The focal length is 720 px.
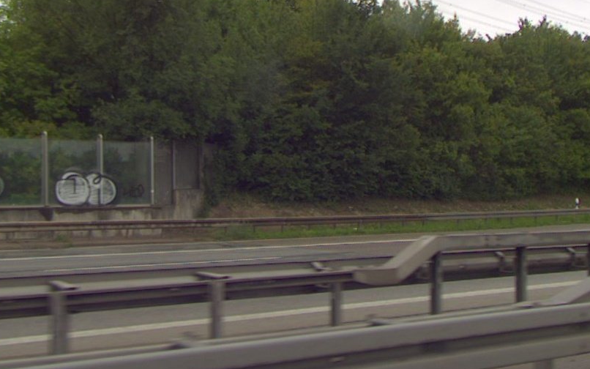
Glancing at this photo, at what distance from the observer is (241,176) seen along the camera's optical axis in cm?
3529

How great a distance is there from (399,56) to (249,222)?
15.2m

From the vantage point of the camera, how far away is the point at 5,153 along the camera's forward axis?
25.7 metres

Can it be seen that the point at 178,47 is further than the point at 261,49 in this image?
No

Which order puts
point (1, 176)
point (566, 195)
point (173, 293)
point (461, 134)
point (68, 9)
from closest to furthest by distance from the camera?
point (173, 293)
point (1, 176)
point (68, 9)
point (461, 134)
point (566, 195)

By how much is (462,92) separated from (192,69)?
18.7 m

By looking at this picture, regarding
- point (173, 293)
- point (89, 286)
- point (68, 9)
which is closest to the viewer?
point (89, 286)

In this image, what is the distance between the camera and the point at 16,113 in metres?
26.2

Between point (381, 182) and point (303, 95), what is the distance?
19.6ft

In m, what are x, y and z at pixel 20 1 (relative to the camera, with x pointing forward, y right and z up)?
(27.98, -11.05, 7.05)

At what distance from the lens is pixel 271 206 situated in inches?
1293

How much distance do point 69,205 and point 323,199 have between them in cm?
1393

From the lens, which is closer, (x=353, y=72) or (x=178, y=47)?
(x=178, y=47)

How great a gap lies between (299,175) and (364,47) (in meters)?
6.43

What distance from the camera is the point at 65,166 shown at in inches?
972

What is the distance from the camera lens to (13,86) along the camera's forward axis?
2683cm

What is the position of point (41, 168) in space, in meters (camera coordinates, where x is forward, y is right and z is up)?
(24.12, -8.74, 0.52)

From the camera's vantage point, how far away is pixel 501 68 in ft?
153

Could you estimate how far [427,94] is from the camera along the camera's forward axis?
41.4 meters

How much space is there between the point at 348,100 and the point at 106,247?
1887cm

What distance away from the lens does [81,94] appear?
2828 centimetres

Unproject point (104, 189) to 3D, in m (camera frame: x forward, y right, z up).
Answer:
(25.61, -6.92, -0.17)

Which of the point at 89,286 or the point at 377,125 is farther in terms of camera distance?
the point at 377,125
